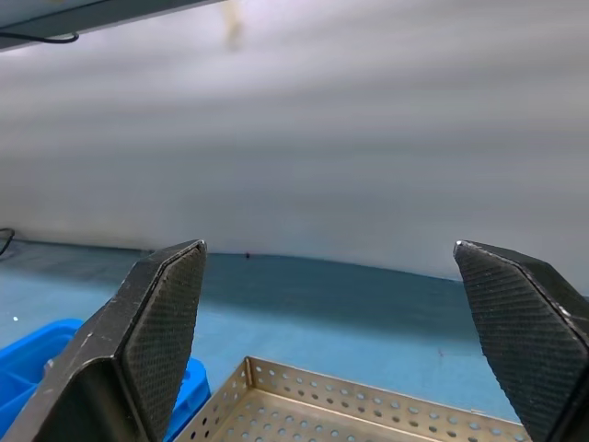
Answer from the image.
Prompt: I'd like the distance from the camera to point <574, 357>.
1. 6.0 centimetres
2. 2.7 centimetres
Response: 1. 6.0 centimetres

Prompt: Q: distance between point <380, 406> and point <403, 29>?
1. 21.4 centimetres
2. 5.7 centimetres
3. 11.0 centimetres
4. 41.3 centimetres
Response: 4. 41.3 centimetres

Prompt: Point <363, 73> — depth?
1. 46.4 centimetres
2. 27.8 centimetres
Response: 1. 46.4 centimetres

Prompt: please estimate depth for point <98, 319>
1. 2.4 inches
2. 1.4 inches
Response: 1. 2.4 inches

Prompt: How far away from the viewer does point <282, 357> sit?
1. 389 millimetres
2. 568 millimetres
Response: 1. 389 millimetres

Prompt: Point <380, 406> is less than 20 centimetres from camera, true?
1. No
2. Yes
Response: 1. No

